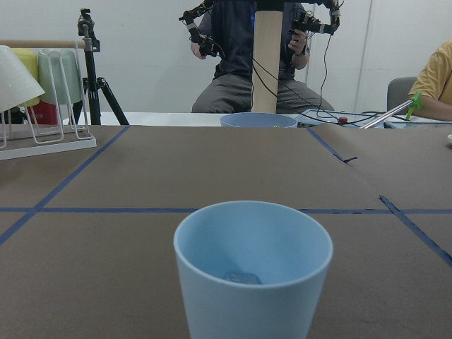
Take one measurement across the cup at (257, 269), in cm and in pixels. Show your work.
Physical span ≈ 6.6 cm
Opposite edges: (178, 269), (326, 269)
Span in pixels = 326 - 178 = 148 px
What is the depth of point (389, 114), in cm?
113.9
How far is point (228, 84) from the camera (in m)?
1.56
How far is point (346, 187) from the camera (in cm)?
43.5
